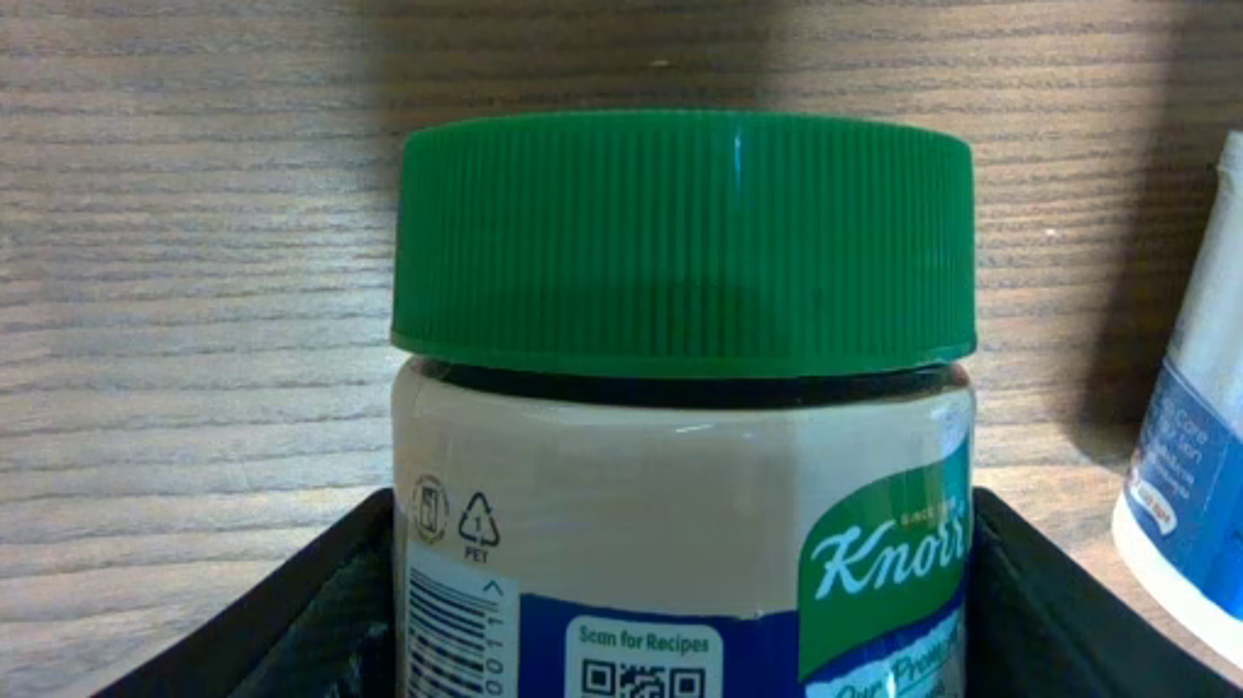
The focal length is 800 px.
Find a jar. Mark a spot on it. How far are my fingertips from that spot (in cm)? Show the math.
Where the fingertips would meet: pixel (673, 539), depth ≈ 9.5 cm
Jar: pixel (684, 274), depth ≈ 6.5 cm
Forward = object depth - fingertip depth = 6.5 - 9.5 = -3.0 cm
Right of the fingertips ≈ 0.1 cm
Down from the fingertips ≈ -3.2 cm
Distance = sqrt(forward^2 + right^2 + down^2) = sqrt((-3.0)^2 + 0.1^2 + (-3.2)^2) = 4.4 cm
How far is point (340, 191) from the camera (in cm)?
13.8
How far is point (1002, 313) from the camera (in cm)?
16.4
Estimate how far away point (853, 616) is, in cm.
6.7
